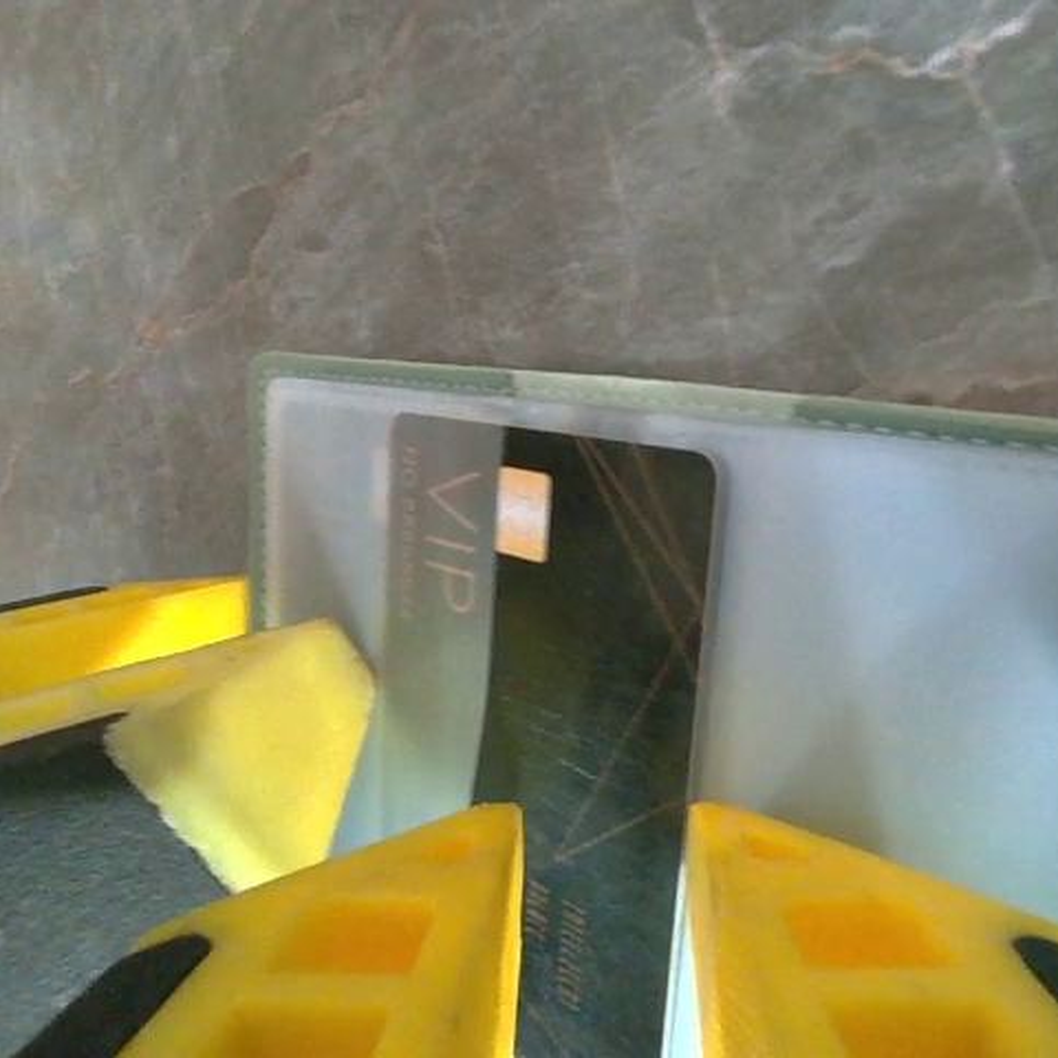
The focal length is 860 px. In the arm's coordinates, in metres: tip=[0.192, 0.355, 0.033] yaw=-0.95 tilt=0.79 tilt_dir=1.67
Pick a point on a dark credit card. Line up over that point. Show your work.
Dark credit card: pixel (598, 640)
Spot straight below the gripper: (658, 819)
Error right in the picture ≈ -0.008 m
Error up in the picture ≈ 0.020 m
Picture right, in the arm's axes = (cos(yaw), sin(yaw)) = (cos(-0.95), sin(-0.95)) = (0.582, -0.813)
Picture up, in the arm's axes = (-sin(yaw), cos(yaw)) = (0.813, 0.582)
Move = error right × picture right + error up × picture up = -0.008 × (0.582, -0.813) + 0.020 × (0.813, 0.582) = (0.012, 0.018) m
New position = tip + move = (0.192, 0.355) + (0.012, 0.018) = (0.204, 0.373) m
Length of the move = √(0.012² + 0.018²) = 0.022 m
Lined up to begin with (within 0.02 m)? 0.022 ≥ 0.02, so no
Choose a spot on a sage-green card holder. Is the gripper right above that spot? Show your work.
Sage-green card holder: pixel (951, 424)
Spot straight below the gripper: (658, 819)
Error right in the picture ≈ 0.030 m
Error up in the picture ≈ 0.045 m
Picture right, in the arm's axes = (cos(yaw), sin(yaw)) = (cos(-0.95), sin(-0.95)) = (0.582, -0.813)
Picture up, in the arm's axes = (-sin(yaw), cos(yaw)) = (0.813, 0.582)
Move = error right × picture right + error up × picture up = 0.030 × (0.582, -0.813) + 0.045 × (0.813, 0.582) = (0.054, 0.002) m
New position = tip + move = (0.192, 0.355) + (0.054, 0.002) = (0.246, 0.357) m
Length of the move = √(0.054² + 0.002²) = 0.054 m
Lined up (within 0.02 m)? 0.054 ≥ 0.02, so no
